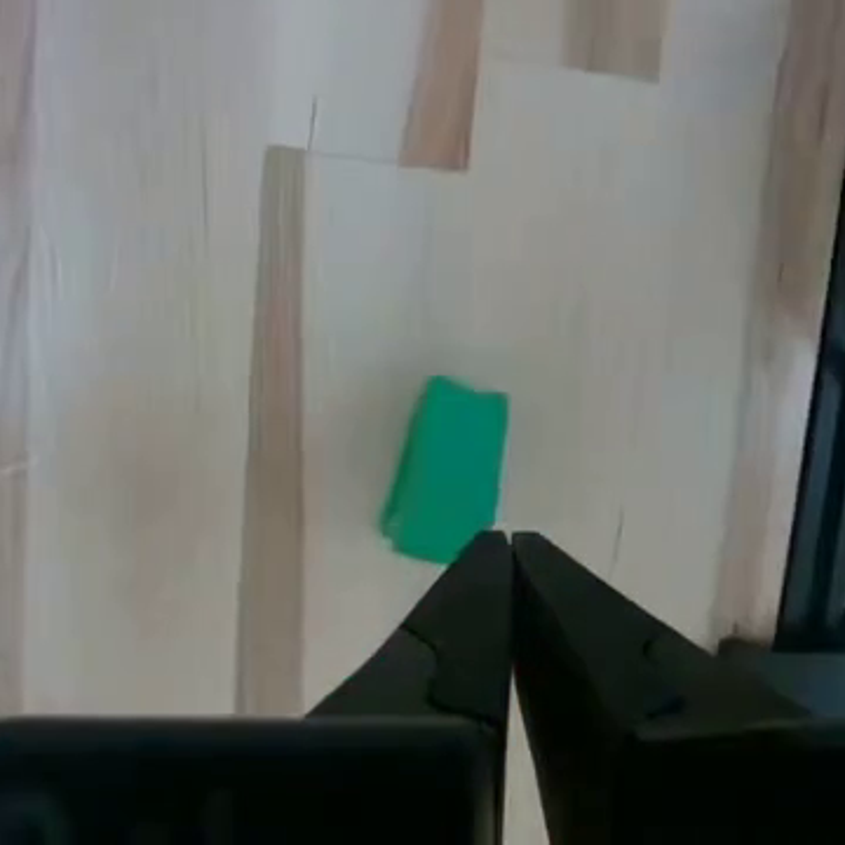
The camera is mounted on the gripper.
Report the longest visible dimension of the small green stapler at (x=449, y=472). Answer in millimetres.
Answer: It comes to about 38 millimetres.
is the small green stapler at (x=449, y=472) thinner than 50 millimetres across
Answer: yes
Say the depth of the small green stapler at (x=449, y=472). Answer in millimetres.
Answer: Estimated at 162 millimetres.
